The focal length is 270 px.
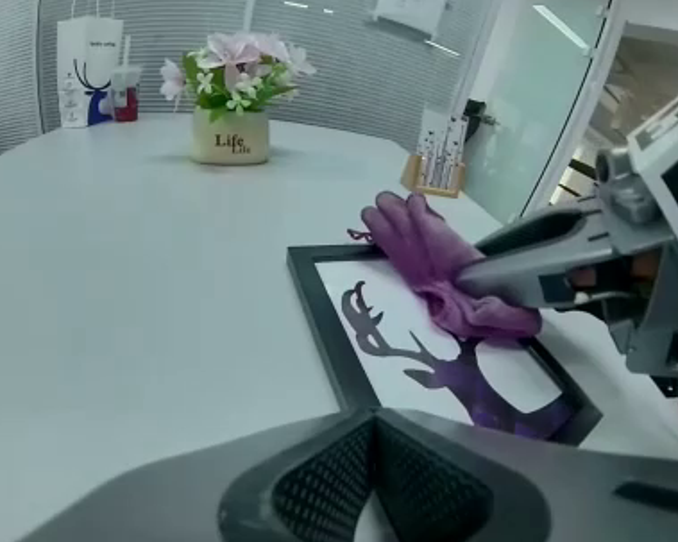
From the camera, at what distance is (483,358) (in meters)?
0.15

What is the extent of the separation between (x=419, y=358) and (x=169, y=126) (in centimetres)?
76.3

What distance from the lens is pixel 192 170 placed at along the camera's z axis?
340mm

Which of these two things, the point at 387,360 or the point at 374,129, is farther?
the point at 374,129

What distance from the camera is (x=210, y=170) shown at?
350mm

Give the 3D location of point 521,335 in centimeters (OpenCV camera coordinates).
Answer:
(12.4, 4.5, 15.7)

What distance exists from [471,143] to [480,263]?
2.65 meters

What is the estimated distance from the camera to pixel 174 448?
0.09 metres

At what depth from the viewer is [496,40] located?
1640mm

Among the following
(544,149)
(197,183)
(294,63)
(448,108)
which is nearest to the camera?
(197,183)

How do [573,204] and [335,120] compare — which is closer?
[573,204]

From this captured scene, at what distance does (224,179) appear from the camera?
0.33 metres

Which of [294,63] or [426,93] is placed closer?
[294,63]

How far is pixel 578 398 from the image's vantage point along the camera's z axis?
0.420 feet

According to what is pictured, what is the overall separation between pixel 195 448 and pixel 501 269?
0.18 metres

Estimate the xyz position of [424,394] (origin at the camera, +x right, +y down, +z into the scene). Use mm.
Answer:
(44, 65, 128)

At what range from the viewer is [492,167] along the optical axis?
202.6 centimetres

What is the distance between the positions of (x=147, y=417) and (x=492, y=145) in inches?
103.88

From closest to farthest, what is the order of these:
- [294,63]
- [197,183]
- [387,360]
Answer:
1. [387,360]
2. [197,183]
3. [294,63]

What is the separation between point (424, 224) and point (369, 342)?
0.09 meters

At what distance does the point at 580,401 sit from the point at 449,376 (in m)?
0.10

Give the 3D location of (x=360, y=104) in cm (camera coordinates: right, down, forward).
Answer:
(9.0, -82.6, 121.1)

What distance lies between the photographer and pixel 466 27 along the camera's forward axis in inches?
39.34
